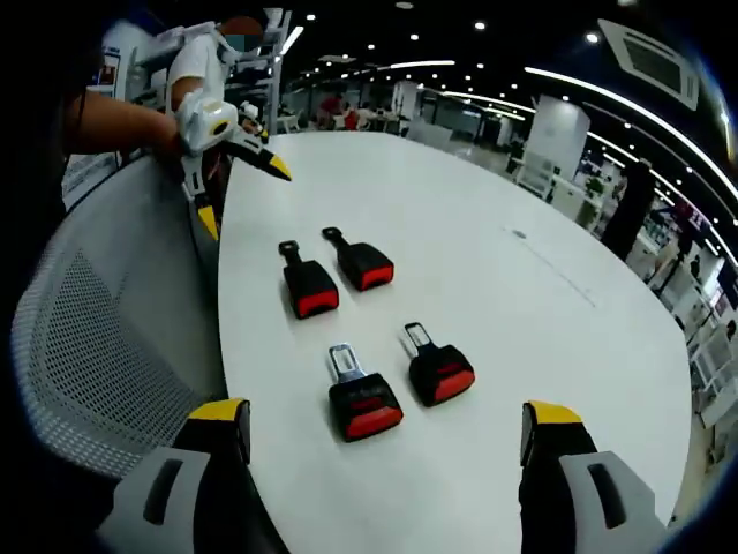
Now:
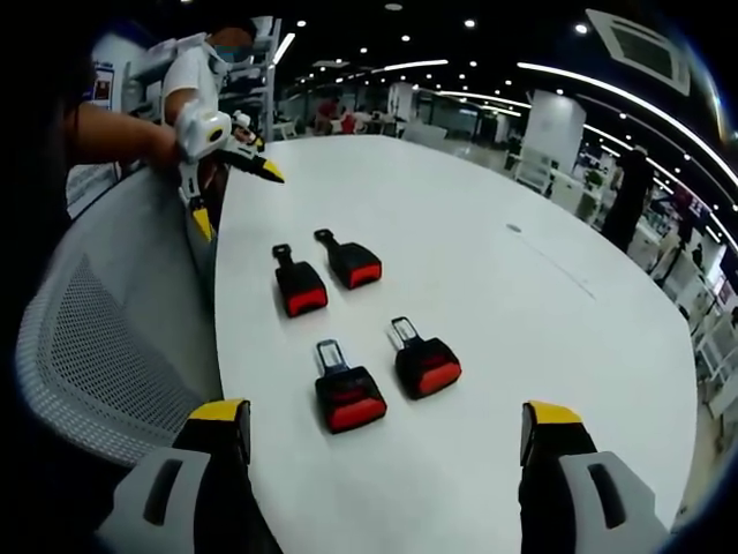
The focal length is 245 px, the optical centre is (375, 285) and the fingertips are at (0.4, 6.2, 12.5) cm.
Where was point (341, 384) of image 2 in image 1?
[357, 392]
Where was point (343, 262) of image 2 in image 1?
[353, 263]
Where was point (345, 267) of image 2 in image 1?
[356, 268]
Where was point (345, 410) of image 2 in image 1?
[361, 419]
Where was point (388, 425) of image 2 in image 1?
[402, 433]
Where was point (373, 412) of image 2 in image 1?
[389, 421]
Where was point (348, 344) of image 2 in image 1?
[360, 348]
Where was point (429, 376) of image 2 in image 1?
[445, 384]
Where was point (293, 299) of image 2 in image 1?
[303, 300]
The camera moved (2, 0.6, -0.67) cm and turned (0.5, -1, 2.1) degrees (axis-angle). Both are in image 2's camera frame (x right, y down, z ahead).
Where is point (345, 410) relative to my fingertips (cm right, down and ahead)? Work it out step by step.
In image 1: (361, 419)
Lens distortion: too large to triangulate
Estimated depth ~ 17.5 cm
Right of the camera ~ -2.4 cm
Down from the camera ~ 9.9 cm
Offset = (right, down, depth) - fingertips = (-2.4, 9.9, 17.5) - (0.4, 6.2, 12.5) = (-2.8, 3.7, 5.0) cm
Would the fingertips close on that exact spot? no
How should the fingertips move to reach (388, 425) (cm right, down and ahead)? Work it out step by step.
In image 1: (402, 433)
Lens distortion: too large to triangulate
Estimated depth ~ 18.9 cm
Right of the camera ~ 1.1 cm
Down from the camera ~ 12.3 cm
Offset = (right, down, depth) - fingertips = (1.1, 12.3, 18.9) - (0.4, 6.2, 12.5) = (0.7, 6.1, 6.4) cm
Would the fingertips close on that exact spot? no
